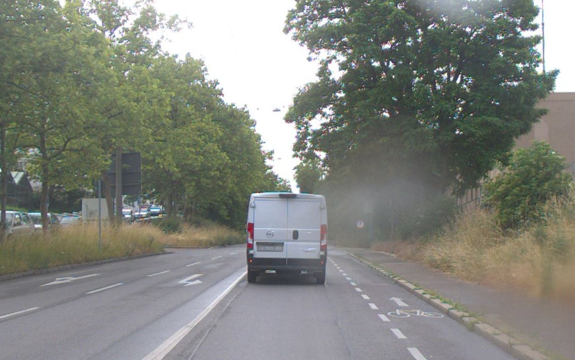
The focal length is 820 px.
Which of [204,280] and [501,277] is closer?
[501,277]

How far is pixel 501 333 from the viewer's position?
35.1 ft

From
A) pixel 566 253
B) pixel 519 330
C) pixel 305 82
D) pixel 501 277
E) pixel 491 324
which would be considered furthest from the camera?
pixel 305 82

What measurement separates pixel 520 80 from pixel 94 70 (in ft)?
72.4

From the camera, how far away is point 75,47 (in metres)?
22.1

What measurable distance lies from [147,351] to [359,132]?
2875 cm

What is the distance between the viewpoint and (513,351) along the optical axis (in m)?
9.77

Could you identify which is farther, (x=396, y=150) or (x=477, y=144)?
(x=477, y=144)

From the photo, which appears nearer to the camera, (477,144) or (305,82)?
(305,82)

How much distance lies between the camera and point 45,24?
22097 millimetres

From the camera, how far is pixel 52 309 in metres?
14.8

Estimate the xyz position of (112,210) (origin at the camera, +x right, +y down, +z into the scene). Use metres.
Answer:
(-8.38, 1.41, 39.71)

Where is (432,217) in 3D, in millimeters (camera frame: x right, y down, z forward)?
(5648, 1392, 31730)

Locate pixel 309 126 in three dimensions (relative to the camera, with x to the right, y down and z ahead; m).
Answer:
(1.20, -2.71, 43.94)

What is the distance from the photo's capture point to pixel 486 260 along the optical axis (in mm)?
20390

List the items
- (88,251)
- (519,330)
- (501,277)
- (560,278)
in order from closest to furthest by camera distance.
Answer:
(519,330) → (560,278) → (501,277) → (88,251)

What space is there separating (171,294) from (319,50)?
2921 centimetres

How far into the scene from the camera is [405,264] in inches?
1106

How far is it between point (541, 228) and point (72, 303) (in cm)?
1032

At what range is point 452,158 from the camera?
1608 inches

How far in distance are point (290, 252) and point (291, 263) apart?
27 centimetres

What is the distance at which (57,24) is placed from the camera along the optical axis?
2153 cm

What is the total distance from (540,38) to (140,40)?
18545 millimetres
